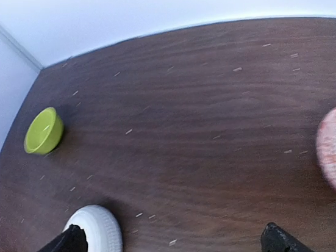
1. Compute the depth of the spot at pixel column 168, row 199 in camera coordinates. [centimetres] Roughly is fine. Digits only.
28
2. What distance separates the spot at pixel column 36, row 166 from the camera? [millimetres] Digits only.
440
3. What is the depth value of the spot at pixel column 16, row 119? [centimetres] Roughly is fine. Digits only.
63
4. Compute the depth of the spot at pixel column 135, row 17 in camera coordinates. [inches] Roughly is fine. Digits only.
20
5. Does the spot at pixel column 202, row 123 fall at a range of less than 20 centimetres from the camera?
Nope
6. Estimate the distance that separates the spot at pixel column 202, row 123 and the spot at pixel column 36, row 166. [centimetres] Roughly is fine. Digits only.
41
